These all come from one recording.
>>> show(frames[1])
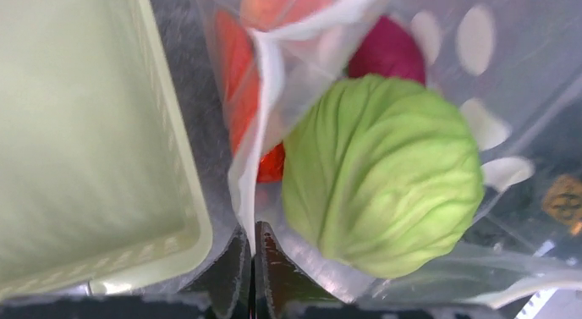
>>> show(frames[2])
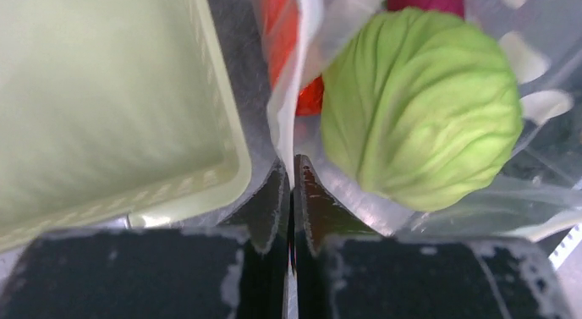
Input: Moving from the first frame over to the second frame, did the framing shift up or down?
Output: down
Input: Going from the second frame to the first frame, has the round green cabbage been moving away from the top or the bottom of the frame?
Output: the top
